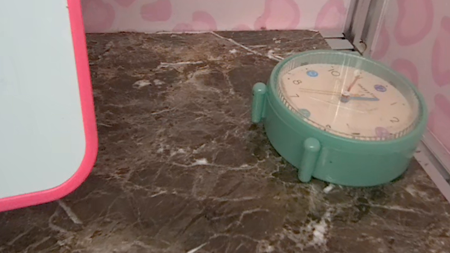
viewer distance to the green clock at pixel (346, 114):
0.302m
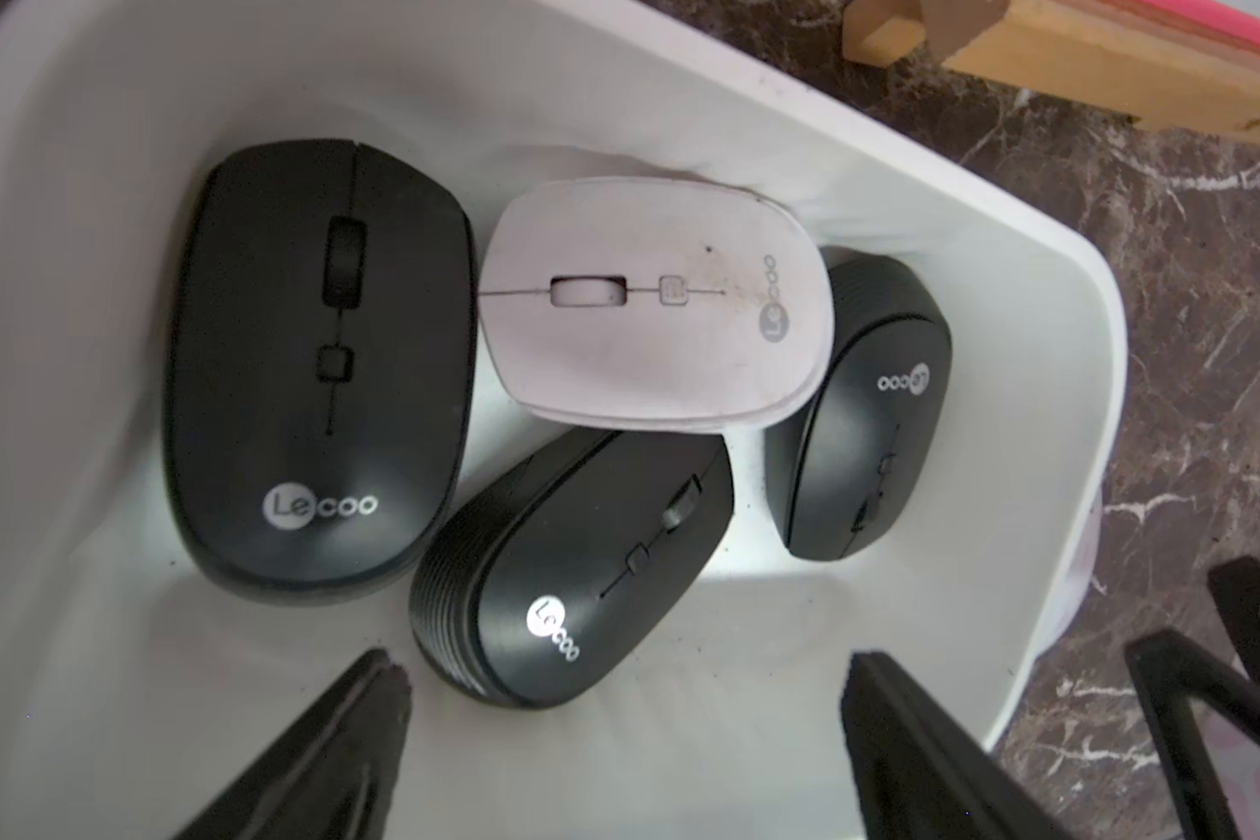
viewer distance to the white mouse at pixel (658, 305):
0.134m
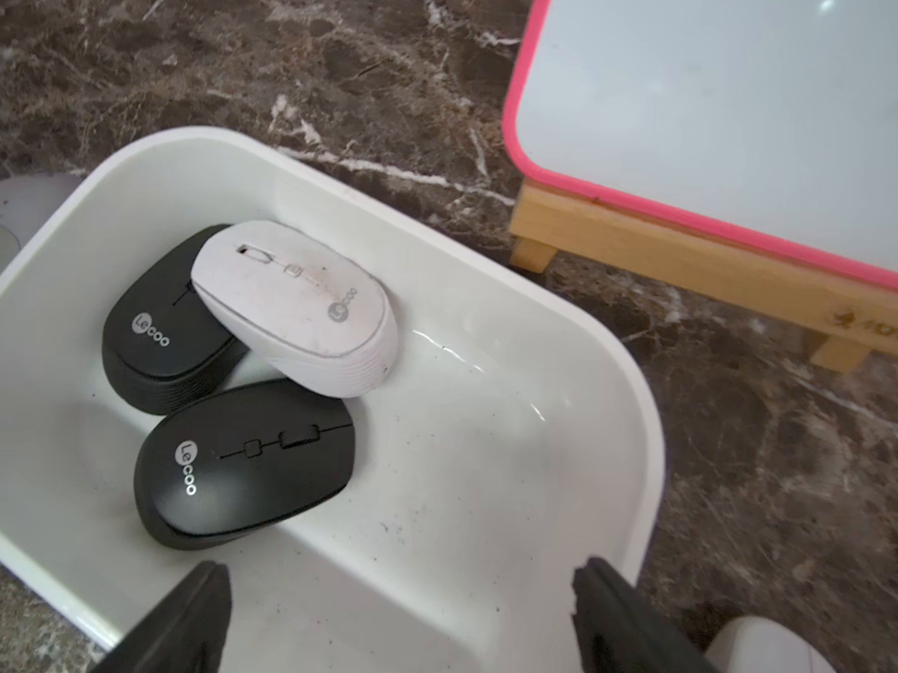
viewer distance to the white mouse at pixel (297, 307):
0.181m
